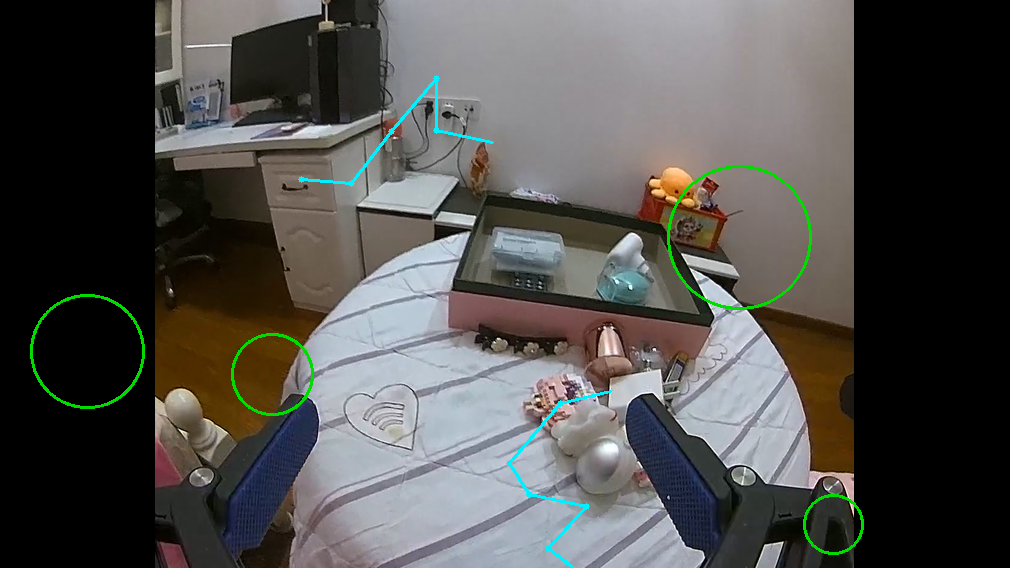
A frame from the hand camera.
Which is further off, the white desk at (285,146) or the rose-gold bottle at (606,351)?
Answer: white desk
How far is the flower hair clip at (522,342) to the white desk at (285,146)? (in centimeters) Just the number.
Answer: 109.8
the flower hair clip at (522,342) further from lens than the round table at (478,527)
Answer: yes
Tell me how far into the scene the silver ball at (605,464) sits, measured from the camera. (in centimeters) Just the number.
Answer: 23.2
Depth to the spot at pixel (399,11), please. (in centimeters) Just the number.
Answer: 118.8
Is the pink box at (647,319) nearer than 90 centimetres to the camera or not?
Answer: yes
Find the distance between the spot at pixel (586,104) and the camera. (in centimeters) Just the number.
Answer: 135.3
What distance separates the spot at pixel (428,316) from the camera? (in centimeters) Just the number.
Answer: 39.2
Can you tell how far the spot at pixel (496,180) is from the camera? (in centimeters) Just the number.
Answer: 157.6
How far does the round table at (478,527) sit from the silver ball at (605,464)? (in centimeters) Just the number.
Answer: 9.7
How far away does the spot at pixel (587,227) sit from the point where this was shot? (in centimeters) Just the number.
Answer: 55.9
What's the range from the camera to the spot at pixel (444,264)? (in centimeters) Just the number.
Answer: 47.8
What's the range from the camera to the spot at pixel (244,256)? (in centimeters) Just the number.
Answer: 166.4
